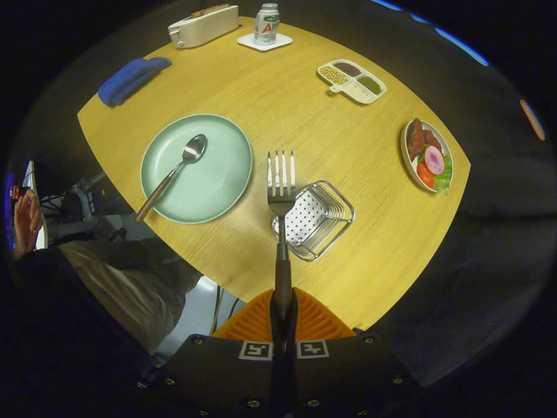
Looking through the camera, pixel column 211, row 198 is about 12.1 in away.
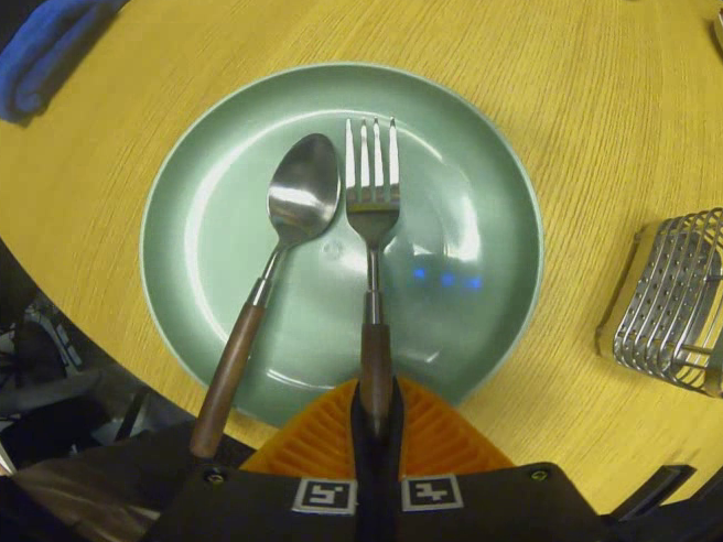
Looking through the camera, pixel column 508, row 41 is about 7.2 in away.
